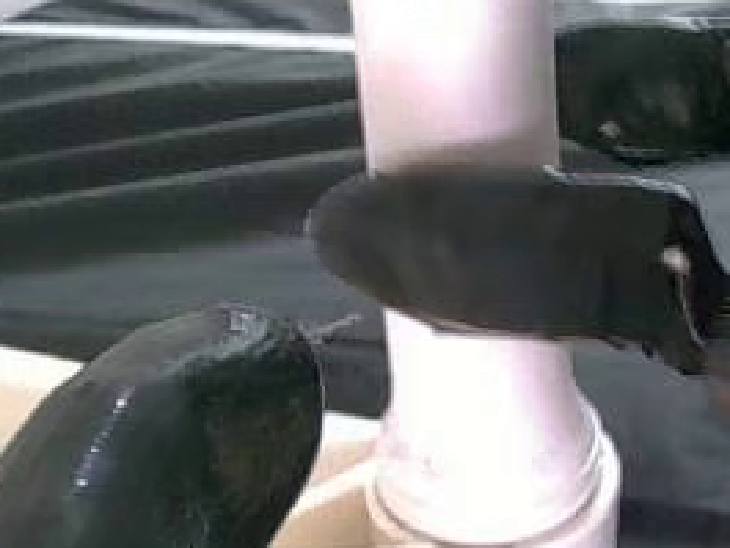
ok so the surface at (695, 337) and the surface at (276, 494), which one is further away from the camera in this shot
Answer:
The surface at (695, 337) is further away.
